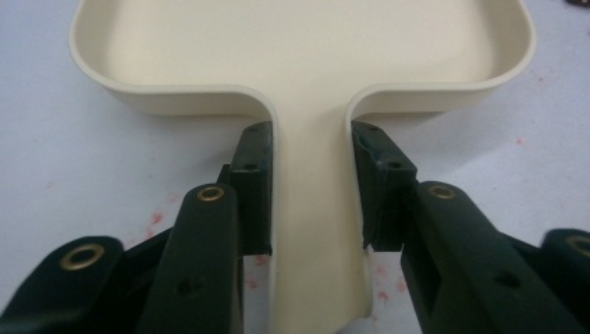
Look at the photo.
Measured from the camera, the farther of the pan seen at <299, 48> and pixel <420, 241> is the pan seen at <299, 48>.
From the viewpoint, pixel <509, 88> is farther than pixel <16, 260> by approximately 24 mm.
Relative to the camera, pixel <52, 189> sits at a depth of 132 mm.
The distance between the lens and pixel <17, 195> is 131 mm.
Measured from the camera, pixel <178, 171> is 134 mm away.
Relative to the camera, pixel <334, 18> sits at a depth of 133 mm.
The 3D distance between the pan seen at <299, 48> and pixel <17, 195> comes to 139 mm.
